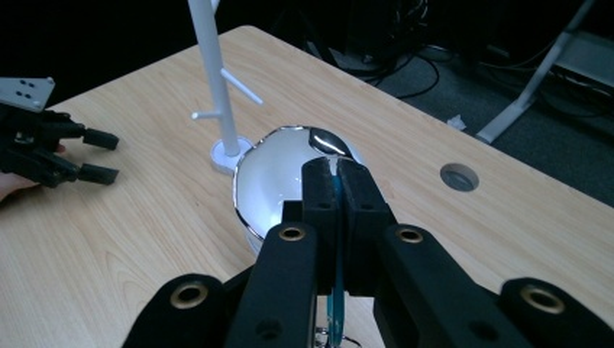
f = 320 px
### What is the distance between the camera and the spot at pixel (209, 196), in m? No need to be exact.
0.39 m

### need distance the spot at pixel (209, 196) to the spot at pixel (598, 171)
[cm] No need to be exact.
160 cm

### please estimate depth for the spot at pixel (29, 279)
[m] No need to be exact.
0.33 m

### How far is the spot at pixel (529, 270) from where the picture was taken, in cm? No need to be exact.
33 cm

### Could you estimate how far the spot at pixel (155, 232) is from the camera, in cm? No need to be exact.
36 cm

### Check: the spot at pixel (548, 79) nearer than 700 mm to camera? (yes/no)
no

